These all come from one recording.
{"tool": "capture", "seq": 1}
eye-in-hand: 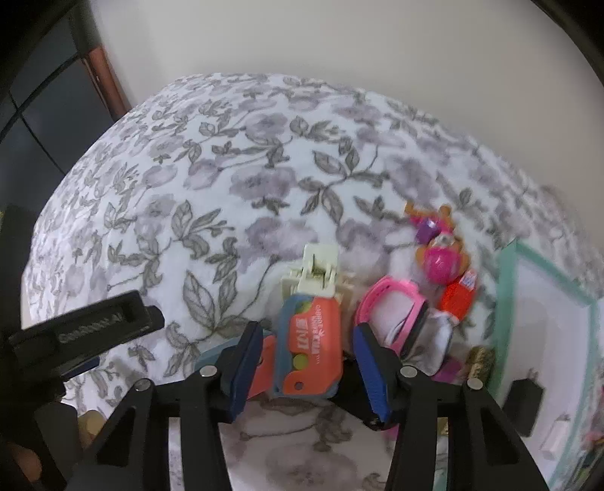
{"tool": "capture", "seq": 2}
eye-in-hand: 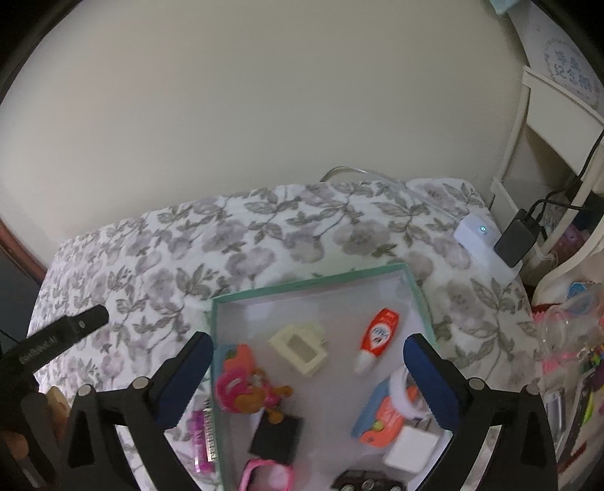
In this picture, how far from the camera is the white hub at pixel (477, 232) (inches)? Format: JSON {"answer_in": 10.1}
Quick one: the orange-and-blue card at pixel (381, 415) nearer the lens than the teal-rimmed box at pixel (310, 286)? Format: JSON {"answer": true}
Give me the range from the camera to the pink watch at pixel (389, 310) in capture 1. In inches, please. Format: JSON {"answer_in": 6.9}
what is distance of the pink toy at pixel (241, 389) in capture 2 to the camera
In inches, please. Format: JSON {"answer_in": 6.1}
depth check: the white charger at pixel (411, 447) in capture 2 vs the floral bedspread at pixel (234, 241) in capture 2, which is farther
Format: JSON {"answer": "floral bedspread"}
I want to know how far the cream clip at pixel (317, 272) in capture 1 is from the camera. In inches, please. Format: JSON {"answer_in": 5.8}
